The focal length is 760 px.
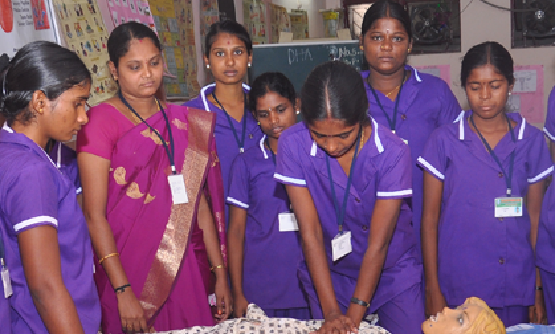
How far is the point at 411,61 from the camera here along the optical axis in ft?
25.7

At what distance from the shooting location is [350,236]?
252 cm

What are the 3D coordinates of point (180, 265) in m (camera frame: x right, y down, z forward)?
(-0.33, 0.34, 2.61)

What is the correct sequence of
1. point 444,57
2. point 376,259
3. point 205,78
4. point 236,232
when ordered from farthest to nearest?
1. point 444,57
2. point 205,78
3. point 236,232
4. point 376,259

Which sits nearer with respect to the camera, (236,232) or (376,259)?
(376,259)

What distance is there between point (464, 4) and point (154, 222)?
579 centimetres

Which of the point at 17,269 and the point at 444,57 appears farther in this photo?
the point at 444,57

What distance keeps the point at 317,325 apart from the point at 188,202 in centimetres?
63

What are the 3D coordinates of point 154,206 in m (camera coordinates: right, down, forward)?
(-0.42, 0.14, 2.60)

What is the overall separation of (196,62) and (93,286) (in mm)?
3745

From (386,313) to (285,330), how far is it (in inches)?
18.1

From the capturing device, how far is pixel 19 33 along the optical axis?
352 cm

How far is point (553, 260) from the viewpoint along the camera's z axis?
2609 mm

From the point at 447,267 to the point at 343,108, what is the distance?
80 centimetres

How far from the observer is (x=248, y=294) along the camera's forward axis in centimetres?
303

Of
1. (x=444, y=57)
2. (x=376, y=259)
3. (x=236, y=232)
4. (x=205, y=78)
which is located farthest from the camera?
(x=444, y=57)

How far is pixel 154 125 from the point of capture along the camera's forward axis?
264 cm

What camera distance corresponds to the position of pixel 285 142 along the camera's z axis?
101 inches

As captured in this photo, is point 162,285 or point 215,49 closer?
point 162,285

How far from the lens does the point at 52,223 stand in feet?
5.72

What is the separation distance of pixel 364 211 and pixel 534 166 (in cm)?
67

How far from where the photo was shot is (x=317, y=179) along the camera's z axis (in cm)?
256

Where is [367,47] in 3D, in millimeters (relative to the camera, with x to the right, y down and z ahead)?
(357, -473, 3029)
